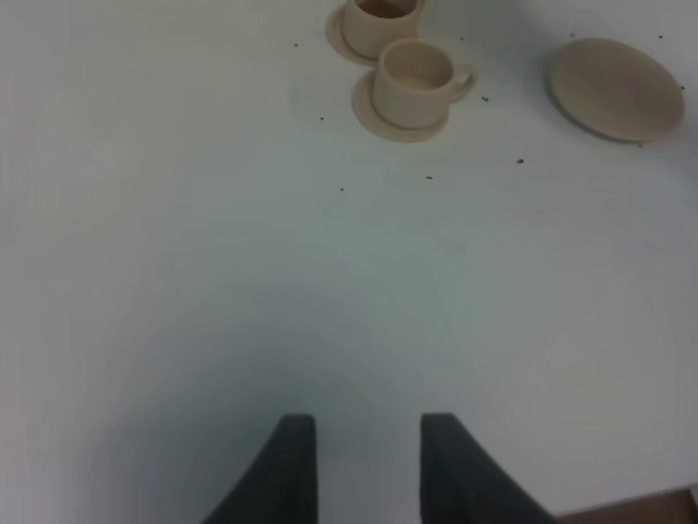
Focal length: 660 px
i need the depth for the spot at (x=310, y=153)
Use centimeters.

roughly 43.4 centimeters

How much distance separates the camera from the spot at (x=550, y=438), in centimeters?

roughly 35.3 centimeters

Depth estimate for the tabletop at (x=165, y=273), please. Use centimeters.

roughly 37.6 centimeters

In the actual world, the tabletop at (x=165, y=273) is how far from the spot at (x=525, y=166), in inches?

roughly 9.7 inches

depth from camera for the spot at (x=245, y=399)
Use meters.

roughly 0.344 meters

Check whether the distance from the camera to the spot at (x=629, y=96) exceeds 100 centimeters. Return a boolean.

false

